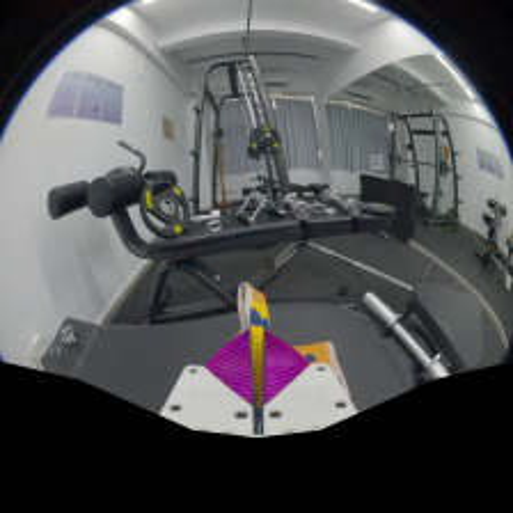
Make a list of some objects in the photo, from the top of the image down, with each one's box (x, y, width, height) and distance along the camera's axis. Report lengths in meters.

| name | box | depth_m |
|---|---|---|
| grey curtain | [273, 98, 48, 71] | 3.964 |
| grey curtain | [220, 101, 46, 73] | 3.809 |
| grey curtain | [327, 103, 62, 71] | 4.145 |
| black weight plate | [250, 126, 32, 30] | 1.818 |
| black weight plate | [140, 181, 50, 57] | 0.753 |
| black weight plate | [362, 202, 34, 16] | 0.797 |
| black weight bench | [112, 211, 280, 114] | 0.744 |

